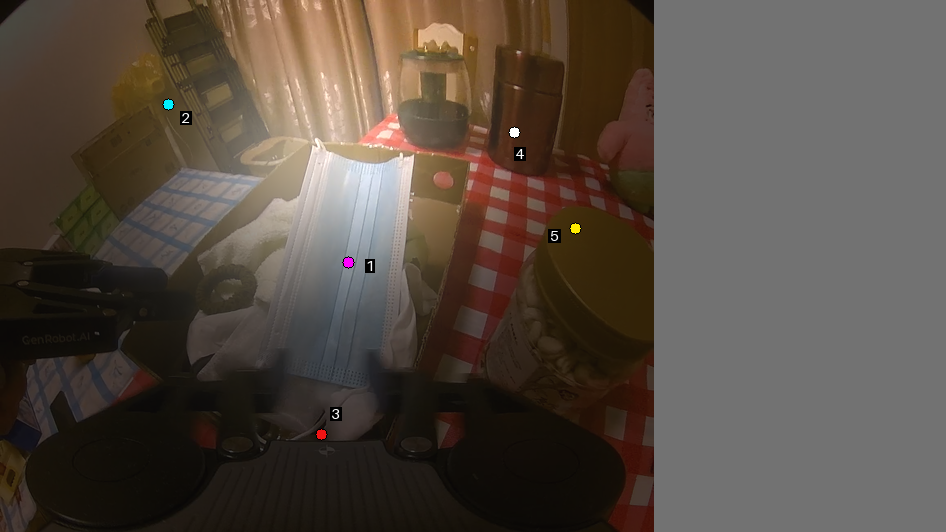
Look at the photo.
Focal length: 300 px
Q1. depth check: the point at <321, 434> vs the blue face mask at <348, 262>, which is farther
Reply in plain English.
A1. The blue face mask at <348, 262> is farther.

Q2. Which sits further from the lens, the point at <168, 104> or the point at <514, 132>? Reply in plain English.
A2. Probably the point at <168, 104>.

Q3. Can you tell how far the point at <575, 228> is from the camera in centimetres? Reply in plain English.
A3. It's roughly 11.7 cm from the lens.

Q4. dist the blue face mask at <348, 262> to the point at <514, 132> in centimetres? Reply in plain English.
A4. Estimated: 34.5 cm.

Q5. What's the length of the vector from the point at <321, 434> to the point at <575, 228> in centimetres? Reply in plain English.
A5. Somewhere around 18.3 cm.

